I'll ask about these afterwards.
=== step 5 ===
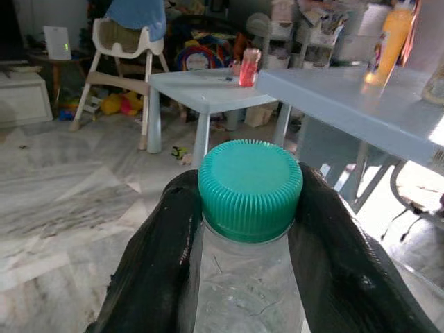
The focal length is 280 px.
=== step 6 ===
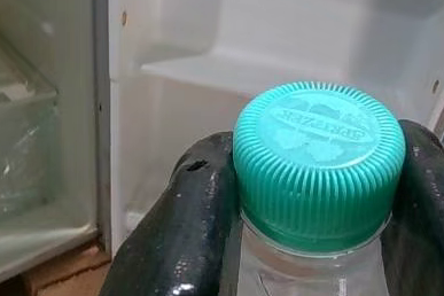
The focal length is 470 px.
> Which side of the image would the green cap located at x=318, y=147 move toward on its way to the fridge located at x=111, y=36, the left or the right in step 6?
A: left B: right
A
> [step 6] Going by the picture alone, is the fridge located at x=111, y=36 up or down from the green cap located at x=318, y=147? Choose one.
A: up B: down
A
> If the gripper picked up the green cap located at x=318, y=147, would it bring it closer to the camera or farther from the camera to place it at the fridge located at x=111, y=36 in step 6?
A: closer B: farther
B
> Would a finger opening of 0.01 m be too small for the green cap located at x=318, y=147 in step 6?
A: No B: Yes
B
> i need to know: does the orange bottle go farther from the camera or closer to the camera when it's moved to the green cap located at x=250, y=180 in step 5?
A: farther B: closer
B
